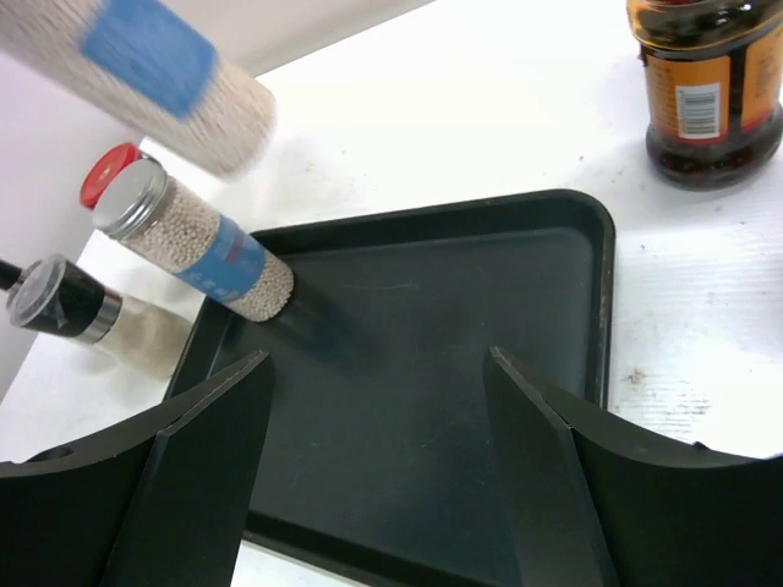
Is the fingertip distance to the black tray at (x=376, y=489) shorter than 0.4m?
Options: Yes | No

Yes

Which direction and how far sideways to align the fingertips with the red-lidded jar at (x=711, y=51)?
Options: left: 0.142m | right: 0.142m

right: 0.142m

Going 0.3m along the direction the fingers point: short of the red-lidded jar at (x=711, y=51) still?
Options: No | Yes

No

